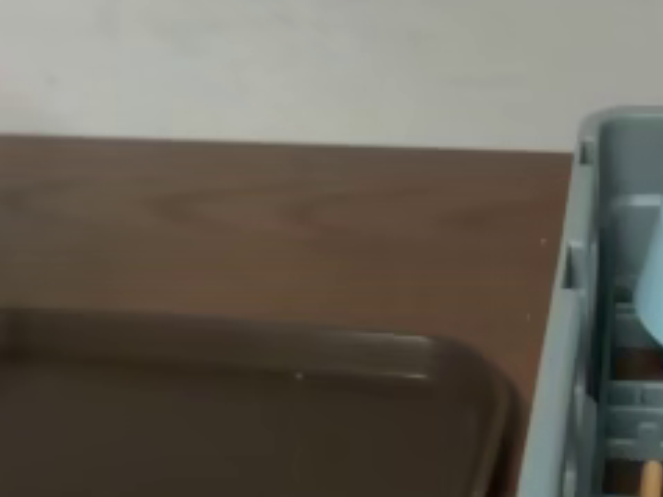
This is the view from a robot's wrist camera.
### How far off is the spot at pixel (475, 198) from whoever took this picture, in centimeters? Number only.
56.8

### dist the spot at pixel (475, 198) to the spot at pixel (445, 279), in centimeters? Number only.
10.0

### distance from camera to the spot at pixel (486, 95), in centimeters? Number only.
61.0

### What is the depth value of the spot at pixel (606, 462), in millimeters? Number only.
326

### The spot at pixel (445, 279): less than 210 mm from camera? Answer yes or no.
no

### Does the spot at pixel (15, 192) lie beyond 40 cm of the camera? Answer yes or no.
yes

